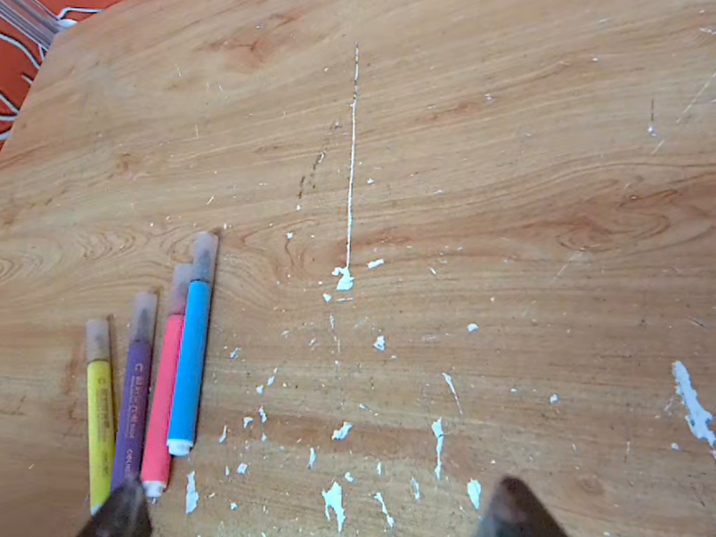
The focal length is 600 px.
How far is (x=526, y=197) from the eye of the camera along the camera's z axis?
0.306 metres

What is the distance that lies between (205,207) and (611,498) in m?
0.314

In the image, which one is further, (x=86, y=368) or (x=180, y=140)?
(x=180, y=140)

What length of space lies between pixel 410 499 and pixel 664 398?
0.372 ft

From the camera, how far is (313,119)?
1.359ft

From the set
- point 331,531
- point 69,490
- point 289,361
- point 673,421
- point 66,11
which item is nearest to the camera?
point 673,421

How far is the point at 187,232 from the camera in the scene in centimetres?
44.6

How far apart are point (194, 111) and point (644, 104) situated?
358 mm

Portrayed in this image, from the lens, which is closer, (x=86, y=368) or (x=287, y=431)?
(x=287, y=431)

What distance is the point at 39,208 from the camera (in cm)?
59.5

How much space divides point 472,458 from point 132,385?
0.229 meters

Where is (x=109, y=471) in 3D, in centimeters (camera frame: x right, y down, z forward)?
(-15.5, 11.4, 38.3)

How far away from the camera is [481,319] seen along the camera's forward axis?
29.7 centimetres

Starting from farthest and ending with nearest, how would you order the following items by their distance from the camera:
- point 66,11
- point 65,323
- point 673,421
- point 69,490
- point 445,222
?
point 66,11, point 65,323, point 69,490, point 445,222, point 673,421

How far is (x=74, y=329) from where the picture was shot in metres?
0.478

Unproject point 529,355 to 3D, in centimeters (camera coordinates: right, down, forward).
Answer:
(7.4, 3.4, 27.9)

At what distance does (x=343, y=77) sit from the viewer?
41.6cm

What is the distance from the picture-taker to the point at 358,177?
37.2cm

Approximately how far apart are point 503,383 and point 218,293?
0.202 metres

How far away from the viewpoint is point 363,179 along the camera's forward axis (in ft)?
1.214

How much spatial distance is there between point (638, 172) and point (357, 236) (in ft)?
0.497

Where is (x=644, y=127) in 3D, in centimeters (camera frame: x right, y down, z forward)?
(13.4, -6.4, 28.6)

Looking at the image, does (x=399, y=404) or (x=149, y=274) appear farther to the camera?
(x=149, y=274)
